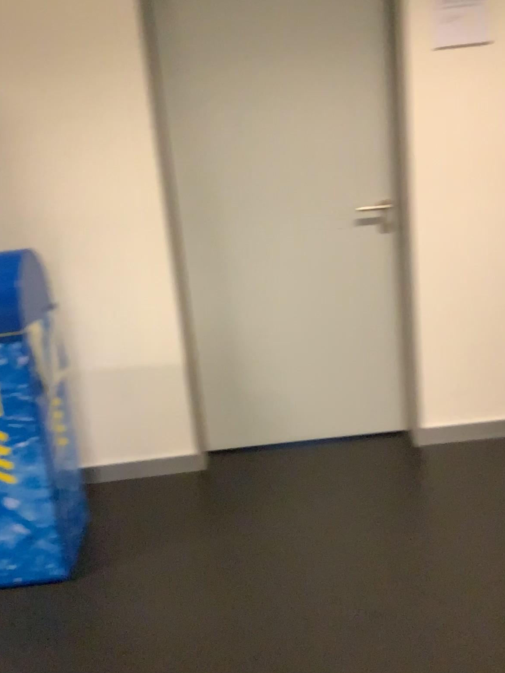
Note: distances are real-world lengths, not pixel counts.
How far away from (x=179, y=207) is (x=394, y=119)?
92cm

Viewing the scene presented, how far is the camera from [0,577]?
234 cm

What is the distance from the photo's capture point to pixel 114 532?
258 centimetres

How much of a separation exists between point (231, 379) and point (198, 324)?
0.94ft

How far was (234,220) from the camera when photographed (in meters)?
2.81

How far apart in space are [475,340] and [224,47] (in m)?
1.53

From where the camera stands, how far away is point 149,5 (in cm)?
249

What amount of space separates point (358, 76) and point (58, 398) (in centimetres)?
164

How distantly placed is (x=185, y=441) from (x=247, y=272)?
76 cm

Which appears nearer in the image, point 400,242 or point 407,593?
point 407,593

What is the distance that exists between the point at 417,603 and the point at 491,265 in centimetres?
135

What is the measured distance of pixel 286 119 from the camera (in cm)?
270

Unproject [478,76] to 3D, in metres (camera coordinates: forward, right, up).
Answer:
(2.56, 0.83, 0.96)

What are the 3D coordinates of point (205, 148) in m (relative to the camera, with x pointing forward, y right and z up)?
(2.72, -0.19, 0.74)

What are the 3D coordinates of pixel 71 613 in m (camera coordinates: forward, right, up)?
(2.19, -0.56, -0.86)

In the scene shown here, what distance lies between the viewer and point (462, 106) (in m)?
2.59

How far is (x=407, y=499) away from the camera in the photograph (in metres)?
2.63

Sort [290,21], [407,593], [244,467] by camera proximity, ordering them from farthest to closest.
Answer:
1. [244,467]
2. [290,21]
3. [407,593]

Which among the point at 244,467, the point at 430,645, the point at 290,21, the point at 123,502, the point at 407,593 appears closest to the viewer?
the point at 430,645

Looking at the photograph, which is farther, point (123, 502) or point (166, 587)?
point (123, 502)

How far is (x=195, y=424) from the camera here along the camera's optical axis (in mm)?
2954

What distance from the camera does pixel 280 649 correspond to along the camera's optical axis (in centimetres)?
197

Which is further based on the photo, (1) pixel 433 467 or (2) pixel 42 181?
(1) pixel 433 467
